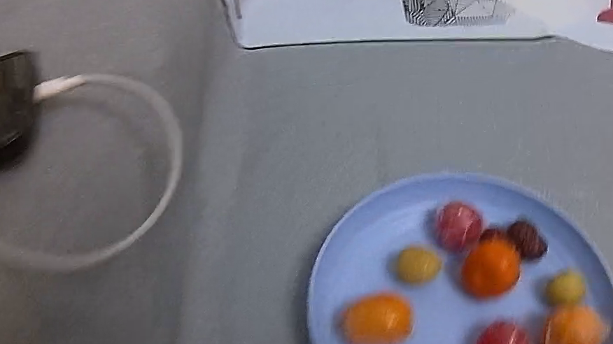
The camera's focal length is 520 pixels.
With the gripper at the image centre, which of its sides is less likely to bump the orange near (x=490, y=267), right or left?
1: right
2: left
Answer: 2
For someone behind the camera facing the same way, is the orange near (x=490, y=267) on their right-hand side?
1: yes
2: no
Answer: 1
